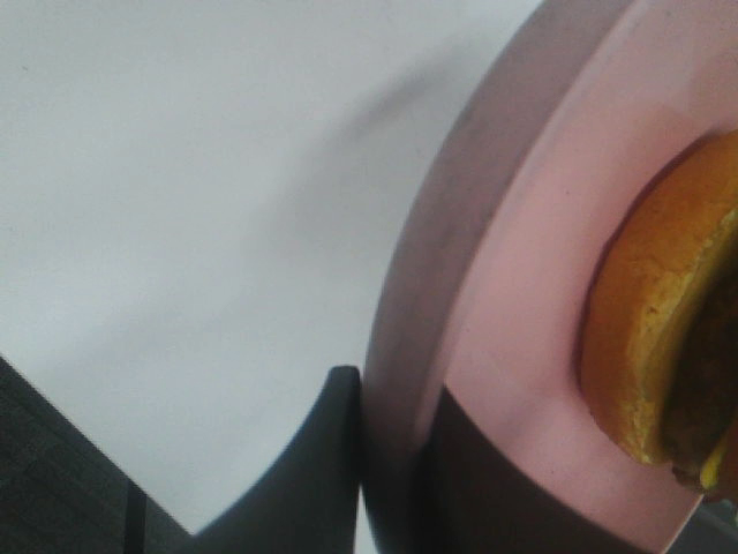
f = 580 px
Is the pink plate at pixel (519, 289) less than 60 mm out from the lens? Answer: No.
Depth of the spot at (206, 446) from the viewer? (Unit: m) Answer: 0.258 m.
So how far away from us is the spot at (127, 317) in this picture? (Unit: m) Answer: 0.222 m.
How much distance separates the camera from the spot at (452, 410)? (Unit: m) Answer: 0.098 m.
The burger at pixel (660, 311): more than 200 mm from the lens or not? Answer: No.
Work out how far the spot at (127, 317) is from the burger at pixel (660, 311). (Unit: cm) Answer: 18.2 cm.
